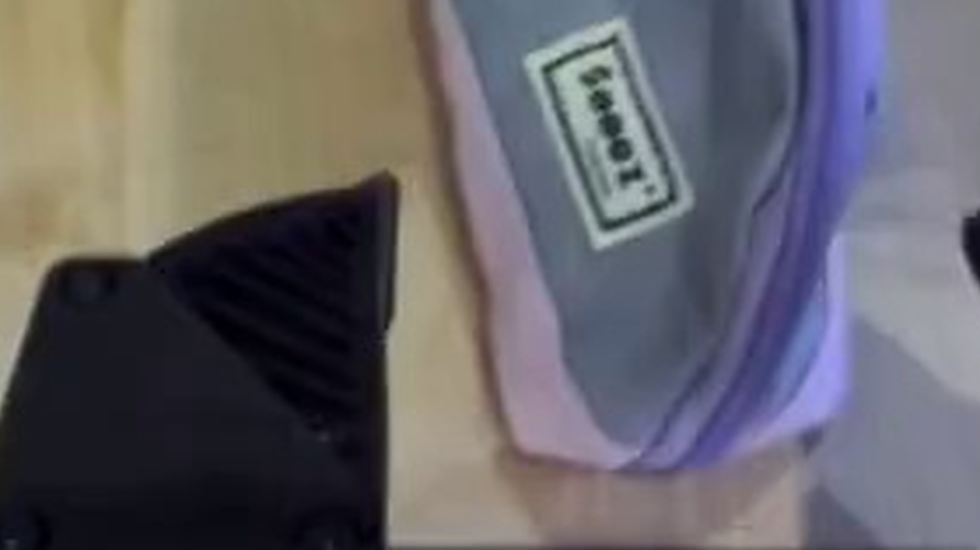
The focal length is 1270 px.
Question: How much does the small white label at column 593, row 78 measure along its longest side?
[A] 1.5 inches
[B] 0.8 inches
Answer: A

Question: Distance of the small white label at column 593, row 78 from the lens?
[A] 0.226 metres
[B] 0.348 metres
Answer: A

